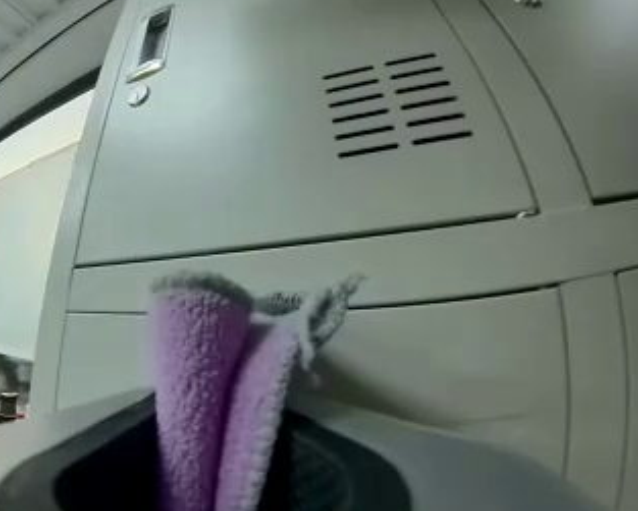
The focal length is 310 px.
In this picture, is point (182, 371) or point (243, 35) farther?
point (243, 35)

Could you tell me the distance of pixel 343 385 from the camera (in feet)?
0.444

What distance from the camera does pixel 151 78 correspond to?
20.4 cm

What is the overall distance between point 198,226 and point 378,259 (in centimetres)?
9.4

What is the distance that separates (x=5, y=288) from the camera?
1.141 metres

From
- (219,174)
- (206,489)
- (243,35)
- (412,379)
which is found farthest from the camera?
(243,35)

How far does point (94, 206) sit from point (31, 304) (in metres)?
1.532

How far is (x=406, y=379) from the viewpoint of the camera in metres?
0.129

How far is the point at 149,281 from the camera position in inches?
6.07

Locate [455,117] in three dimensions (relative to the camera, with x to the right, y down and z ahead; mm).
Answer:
(74, -69, 156)

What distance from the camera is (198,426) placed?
2.75 inches

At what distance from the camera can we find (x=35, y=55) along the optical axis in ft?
4.030

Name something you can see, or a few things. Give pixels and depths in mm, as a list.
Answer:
- folded purple cloth (210, 457): 69 mm

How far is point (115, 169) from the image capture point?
7.15 inches

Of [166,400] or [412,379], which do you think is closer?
[166,400]

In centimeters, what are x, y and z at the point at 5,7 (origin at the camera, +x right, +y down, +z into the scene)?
(-187.9, -170.2, 93.8)

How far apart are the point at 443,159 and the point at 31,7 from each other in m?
2.583

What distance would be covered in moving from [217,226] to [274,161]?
4.8 centimetres
